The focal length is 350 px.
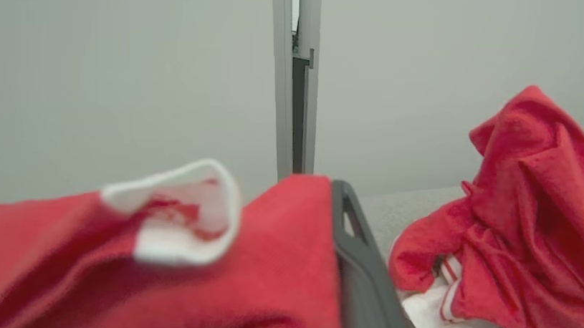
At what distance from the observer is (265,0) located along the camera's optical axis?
21.97 inches

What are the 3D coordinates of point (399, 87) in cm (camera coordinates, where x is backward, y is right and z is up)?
(-67.4, 21.0, 15.0)

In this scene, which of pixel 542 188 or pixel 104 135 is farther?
pixel 104 135

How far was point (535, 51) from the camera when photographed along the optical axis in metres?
0.708

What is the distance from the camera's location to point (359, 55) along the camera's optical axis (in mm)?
631

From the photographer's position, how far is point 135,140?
0.600m

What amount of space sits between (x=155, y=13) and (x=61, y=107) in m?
0.197

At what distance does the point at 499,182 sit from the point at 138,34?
52.0 cm

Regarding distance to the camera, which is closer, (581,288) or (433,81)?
(581,288)

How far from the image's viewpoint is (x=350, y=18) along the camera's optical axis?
60.0 centimetres

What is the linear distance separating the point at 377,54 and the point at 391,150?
20.4 cm

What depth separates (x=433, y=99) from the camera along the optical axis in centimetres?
70.2

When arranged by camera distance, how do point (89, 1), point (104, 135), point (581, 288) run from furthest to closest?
point (104, 135) → point (89, 1) → point (581, 288)

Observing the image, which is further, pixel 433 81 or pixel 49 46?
pixel 433 81

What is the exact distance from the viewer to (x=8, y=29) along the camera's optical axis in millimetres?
503

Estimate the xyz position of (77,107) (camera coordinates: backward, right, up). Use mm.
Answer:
(-561, -320, 84)

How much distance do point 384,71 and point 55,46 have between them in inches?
20.42

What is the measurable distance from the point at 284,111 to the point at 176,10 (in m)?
0.226

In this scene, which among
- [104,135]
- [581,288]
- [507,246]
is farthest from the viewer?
[104,135]

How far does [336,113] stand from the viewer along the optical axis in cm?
66.9

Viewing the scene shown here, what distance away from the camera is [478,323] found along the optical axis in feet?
0.736

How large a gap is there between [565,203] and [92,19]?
0.593m

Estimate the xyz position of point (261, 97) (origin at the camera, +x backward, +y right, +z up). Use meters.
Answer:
(-0.619, -0.052, 0.114)
